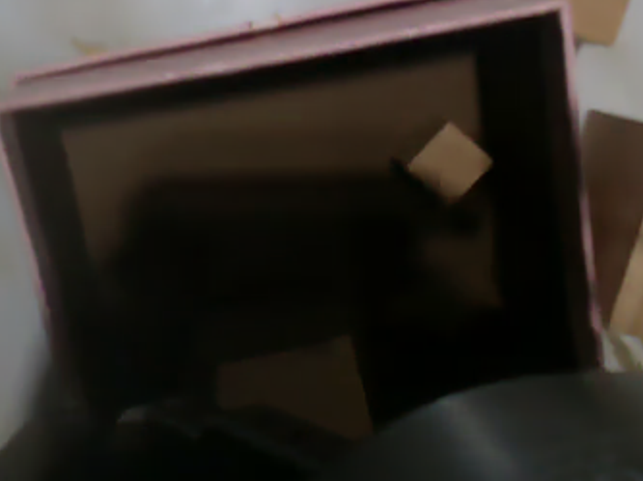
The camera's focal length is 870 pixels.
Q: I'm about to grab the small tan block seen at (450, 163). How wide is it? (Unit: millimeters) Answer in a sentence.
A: The span of the small tan block seen at (450, 163) from edge to edge is 19 millimeters.
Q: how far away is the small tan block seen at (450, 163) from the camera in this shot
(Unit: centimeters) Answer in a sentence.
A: The z-distance from the camera to the small tan block seen at (450, 163) is 27.3 centimeters.
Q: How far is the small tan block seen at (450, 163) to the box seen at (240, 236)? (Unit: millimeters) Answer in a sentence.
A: The straight-line distance between the small tan block seen at (450, 163) and the box seen at (240, 236) is 75 millimeters.
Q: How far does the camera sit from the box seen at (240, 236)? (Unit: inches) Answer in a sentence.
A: From where the picture was taken, the box seen at (240, 236) is about 11.9 inches away.
